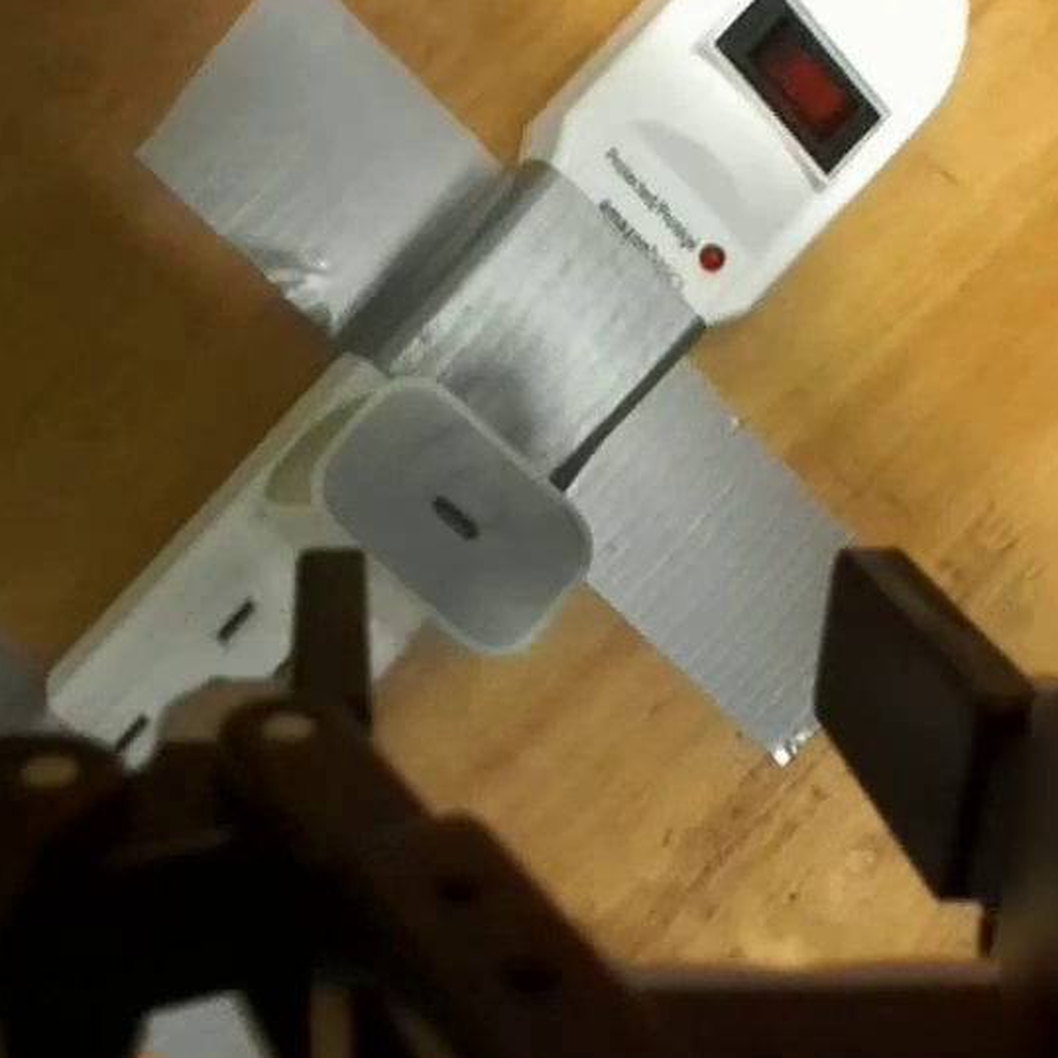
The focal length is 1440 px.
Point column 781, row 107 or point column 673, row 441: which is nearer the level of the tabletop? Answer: point column 673, row 441
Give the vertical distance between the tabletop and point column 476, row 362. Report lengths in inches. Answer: 1.1 inches
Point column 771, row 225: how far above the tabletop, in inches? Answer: 1.1 inches
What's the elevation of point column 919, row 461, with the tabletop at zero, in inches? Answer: 0.0 inches
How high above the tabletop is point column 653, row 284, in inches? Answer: 1.1 inches
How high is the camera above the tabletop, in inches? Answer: 11.0 inches
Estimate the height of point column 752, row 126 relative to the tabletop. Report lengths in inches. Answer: 1.2 inches
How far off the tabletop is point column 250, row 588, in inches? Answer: 1.1 inches
